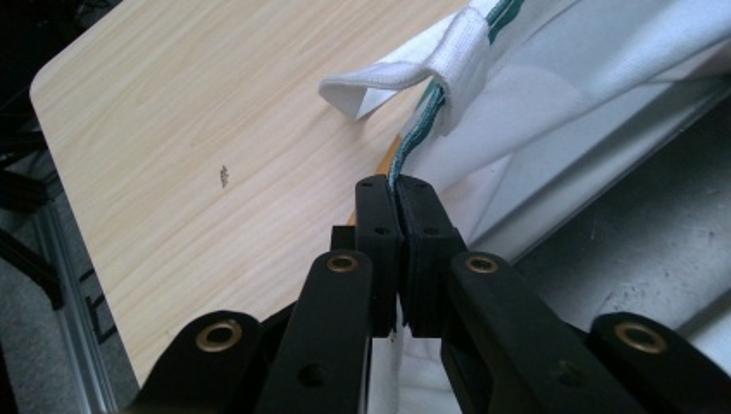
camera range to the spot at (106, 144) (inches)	11
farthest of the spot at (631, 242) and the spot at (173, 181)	spot at (173, 181)
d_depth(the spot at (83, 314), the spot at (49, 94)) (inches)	25
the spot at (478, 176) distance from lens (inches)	8
